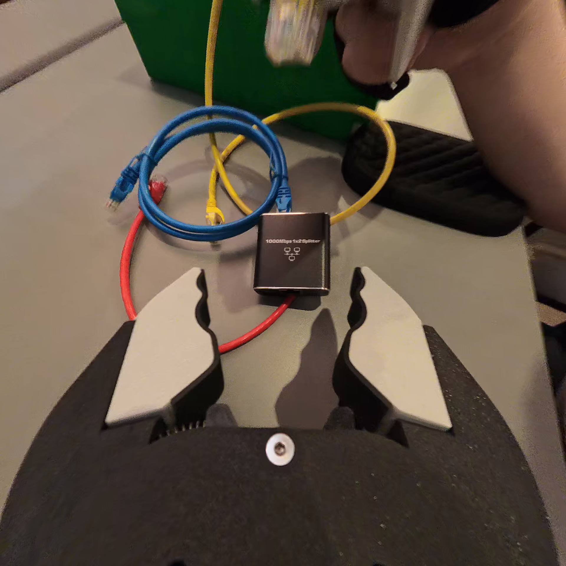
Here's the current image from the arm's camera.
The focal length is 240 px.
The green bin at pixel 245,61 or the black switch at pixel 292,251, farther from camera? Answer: the green bin
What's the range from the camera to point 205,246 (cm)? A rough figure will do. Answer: 20 cm
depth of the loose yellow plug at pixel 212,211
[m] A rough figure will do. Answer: 0.20 m
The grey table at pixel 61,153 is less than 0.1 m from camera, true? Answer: no
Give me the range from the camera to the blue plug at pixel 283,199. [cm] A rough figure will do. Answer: 19 cm
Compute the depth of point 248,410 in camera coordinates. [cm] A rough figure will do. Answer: 15 cm
